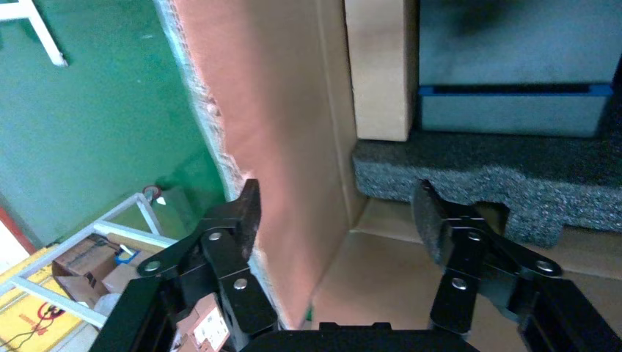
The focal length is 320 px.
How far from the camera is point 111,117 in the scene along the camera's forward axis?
1297mm

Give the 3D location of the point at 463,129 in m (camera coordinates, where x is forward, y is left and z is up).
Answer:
(0.275, -0.131, 0.044)

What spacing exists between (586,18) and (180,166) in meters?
1.310

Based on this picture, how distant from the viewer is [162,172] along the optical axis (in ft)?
4.508

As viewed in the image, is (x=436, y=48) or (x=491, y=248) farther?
(x=436, y=48)

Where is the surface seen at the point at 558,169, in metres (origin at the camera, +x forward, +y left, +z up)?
(0.220, -0.172, 0.007)

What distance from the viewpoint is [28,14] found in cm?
113.1

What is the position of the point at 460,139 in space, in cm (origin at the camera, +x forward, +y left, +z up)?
(27.1, -12.7, 3.4)

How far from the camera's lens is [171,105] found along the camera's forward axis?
1.126 m

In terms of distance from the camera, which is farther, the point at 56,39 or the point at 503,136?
the point at 56,39

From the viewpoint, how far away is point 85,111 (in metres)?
1.340

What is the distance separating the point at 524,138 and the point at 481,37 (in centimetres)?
8.6

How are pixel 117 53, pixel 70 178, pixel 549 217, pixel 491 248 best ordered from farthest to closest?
pixel 70 178 > pixel 117 53 > pixel 549 217 > pixel 491 248

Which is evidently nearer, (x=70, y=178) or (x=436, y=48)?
(x=436, y=48)

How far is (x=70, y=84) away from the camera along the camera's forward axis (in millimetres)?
1279

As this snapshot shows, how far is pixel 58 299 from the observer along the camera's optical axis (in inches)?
37.37

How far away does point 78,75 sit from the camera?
4.024 feet

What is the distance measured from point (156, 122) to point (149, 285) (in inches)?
49.70

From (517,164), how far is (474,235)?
146mm

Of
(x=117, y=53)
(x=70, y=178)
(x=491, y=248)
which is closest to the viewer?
(x=491, y=248)

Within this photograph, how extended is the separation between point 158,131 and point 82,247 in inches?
19.69

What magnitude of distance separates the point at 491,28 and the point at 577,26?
0.171 feet

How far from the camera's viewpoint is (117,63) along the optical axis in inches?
43.78
